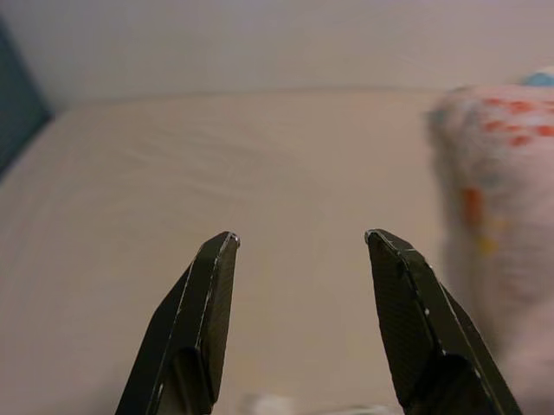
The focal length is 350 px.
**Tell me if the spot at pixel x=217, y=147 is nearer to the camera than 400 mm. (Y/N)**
N

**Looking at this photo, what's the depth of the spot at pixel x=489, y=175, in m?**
About 0.479 m

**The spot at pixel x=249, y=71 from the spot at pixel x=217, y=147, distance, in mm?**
About 240 mm

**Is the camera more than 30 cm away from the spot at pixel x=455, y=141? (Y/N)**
Y

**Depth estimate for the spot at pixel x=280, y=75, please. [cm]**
About 87.4 cm

